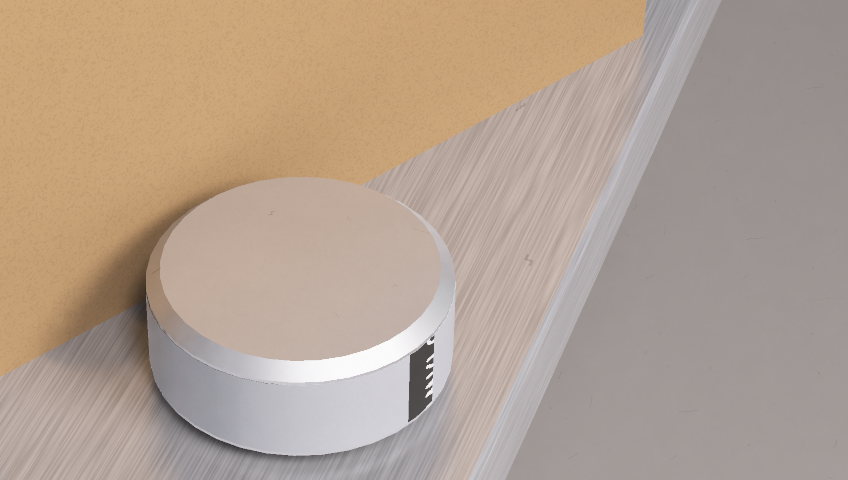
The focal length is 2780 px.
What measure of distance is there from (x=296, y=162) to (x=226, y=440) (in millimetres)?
102

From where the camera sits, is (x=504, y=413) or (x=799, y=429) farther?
(x=799, y=429)

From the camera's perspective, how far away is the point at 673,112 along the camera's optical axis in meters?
2.093

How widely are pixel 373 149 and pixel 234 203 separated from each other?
0.234 feet

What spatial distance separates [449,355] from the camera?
0.767m

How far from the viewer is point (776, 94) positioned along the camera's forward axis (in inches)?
83.19

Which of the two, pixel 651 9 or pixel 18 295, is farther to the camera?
pixel 651 9

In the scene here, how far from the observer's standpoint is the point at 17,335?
77.0cm

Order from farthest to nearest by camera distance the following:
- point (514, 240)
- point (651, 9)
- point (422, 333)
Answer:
point (651, 9), point (514, 240), point (422, 333)

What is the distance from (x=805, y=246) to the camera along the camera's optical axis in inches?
77.84

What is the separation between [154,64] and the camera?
0.751 m

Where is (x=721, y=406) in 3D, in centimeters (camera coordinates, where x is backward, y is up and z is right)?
(-185.0, -11.1, 19.8)

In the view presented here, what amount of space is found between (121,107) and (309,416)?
0.098 m

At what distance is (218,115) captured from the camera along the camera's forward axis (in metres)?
0.780

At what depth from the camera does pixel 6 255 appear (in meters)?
0.750

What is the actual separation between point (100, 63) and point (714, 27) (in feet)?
4.854

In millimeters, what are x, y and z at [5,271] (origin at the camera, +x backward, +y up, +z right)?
(-753, -9, -113)

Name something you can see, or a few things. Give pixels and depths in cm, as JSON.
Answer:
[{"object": "can", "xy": [300, 316], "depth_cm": 74.3}]
